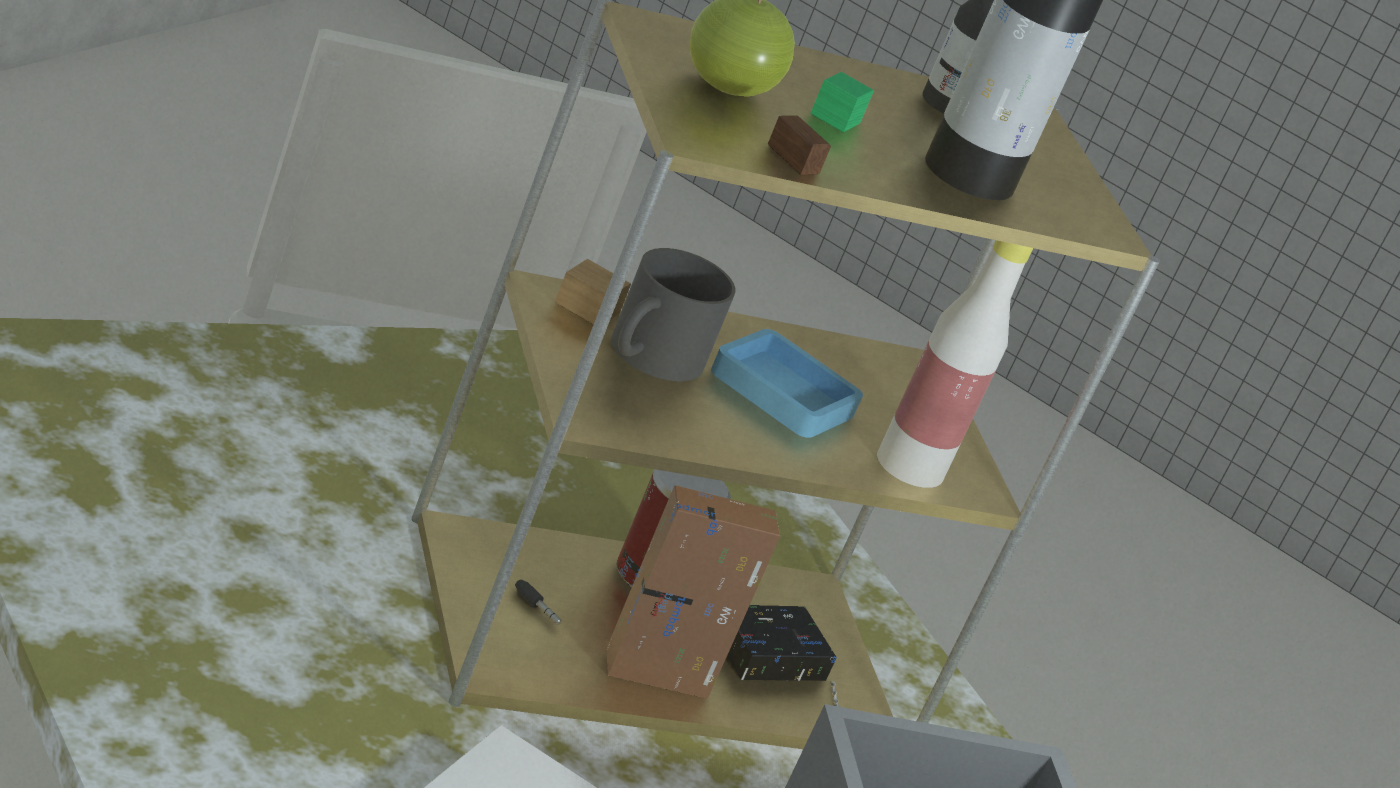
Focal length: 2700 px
Measured from the camera, the surface at (712, 303) is 2.2 meters away.
The scene depth at the surface at (350, 766) is 2.1 meters.
Of the block near (799, 145) and the surface at (1319, 215), the one farther from the camera is the surface at (1319, 215).
Seen from the camera, the box near (692, 592) lies at a depth of 2.3 meters.
Going straight from the tray near (787, 382) to the surface at (1319, 215) covers 2.5 meters.
The estimated depth of the tray near (787, 382) from the camera is 2.3 meters.
Looking at the surface at (790, 544) and the surface at (207, 702), the camera sits closer to the surface at (207, 702).
The distance from the surface at (790, 544) to the surface at (207, 702) is 0.7 meters.
